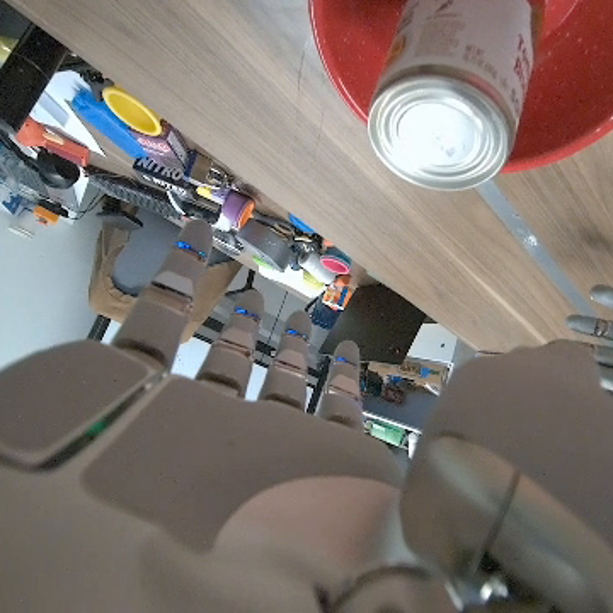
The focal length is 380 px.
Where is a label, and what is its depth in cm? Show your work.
Position in the image: (469, 22)
Endpoints: (399, 23), (532, 67)
Span in pixels = sqrt((532 - 399)^2 + (67 - 23)^2) = 140 px
Physical span: about 5.7 cm
Distance from the camera = focal length * physical span / span in pixels = 380 * 5.7 / 140 = 15.5 cm
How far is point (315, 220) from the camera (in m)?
0.505
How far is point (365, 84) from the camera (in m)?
0.223
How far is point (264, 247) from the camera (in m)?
0.844
